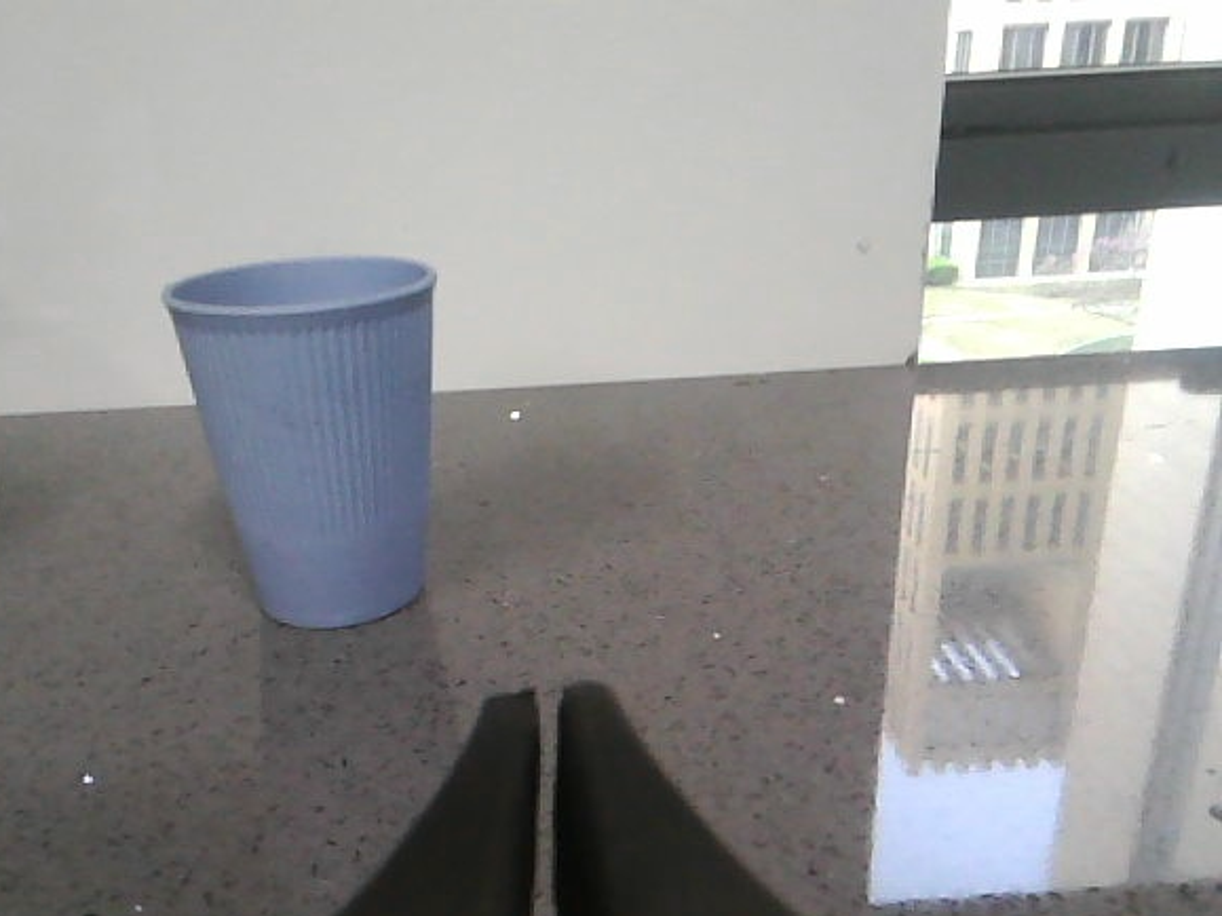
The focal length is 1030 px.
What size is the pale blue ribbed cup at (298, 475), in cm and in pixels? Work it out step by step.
True span: about 12.5 cm
Edges: (298, 260), (298, 625)
Span in the image = 625 - 260 = 365 px
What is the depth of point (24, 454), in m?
0.509
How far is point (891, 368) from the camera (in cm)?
57.4
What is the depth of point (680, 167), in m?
0.538
